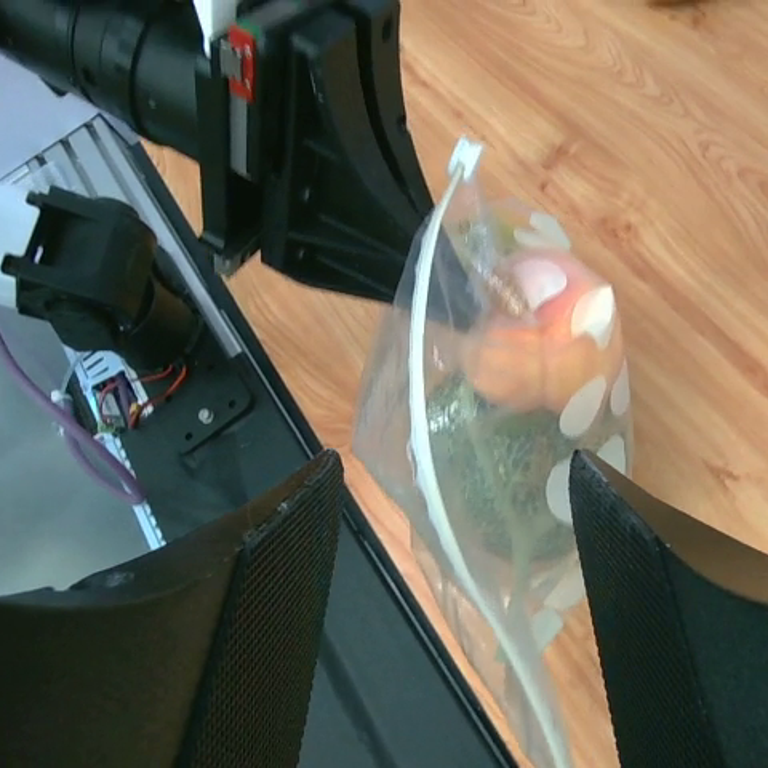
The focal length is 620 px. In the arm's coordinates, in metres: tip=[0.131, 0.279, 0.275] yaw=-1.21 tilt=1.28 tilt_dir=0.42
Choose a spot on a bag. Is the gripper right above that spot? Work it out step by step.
Bag: pixel (496, 368)
Spot straight below the gripper: (498, 520)
Offset right in the picture ~ 0.002 m
Offset up in the picture ~ 0.051 m
Picture right, in the arm's axes = (cos(yaw), sin(yaw)) = (cos(-1.21), sin(-1.21)) = (0.353, -0.936)
Picture up, in the arm's axes = (-sin(yaw), cos(yaw)) = (0.936, 0.353)
Move = offset right * picture right + offset up * picture up = 0.002 * (0.353, -0.936) + 0.051 * (0.936, 0.353) = (0.048, 0.016) m
Target = tip + move = (0.131, 0.279) + (0.048, 0.016) = (0.179, 0.295) m
Length of the move = sqrt(0.048**2 + 0.016**2) = 0.051 m
Lined up (within 0.02 m)? 0.051 >= 0.02, so no
